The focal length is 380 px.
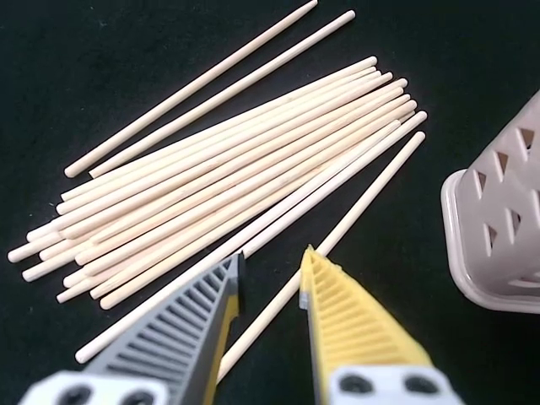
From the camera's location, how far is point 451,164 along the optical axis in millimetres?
207

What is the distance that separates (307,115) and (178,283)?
0.111 meters

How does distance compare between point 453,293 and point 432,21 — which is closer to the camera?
point 453,293

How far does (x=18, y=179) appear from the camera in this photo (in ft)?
0.646

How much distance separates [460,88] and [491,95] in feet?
0.061

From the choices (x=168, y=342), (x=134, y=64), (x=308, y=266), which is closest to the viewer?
(x=168, y=342)

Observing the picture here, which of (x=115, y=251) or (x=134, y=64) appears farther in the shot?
(x=134, y=64)

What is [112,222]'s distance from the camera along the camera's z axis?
7.31 inches

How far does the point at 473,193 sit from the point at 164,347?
0.149m

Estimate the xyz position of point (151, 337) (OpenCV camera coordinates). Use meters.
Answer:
(-0.026, 0.033, 0.091)

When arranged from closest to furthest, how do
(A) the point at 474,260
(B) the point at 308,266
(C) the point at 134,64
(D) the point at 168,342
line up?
(D) the point at 168,342, (B) the point at 308,266, (A) the point at 474,260, (C) the point at 134,64

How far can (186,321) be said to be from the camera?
0.317ft

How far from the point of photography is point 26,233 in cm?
18.5

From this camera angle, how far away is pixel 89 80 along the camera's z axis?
0.737 feet

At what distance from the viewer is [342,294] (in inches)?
4.20

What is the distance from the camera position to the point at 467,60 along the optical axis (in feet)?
0.788

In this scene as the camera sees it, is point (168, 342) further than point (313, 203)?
No

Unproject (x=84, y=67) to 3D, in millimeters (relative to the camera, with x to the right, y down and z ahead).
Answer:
(-104, -77, 228)

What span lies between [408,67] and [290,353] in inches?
7.13

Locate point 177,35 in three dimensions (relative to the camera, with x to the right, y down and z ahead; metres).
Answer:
(-0.052, -0.102, 0.242)

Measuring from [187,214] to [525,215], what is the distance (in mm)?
138

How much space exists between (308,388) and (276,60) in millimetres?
178

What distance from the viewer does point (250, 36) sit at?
24.5 centimetres
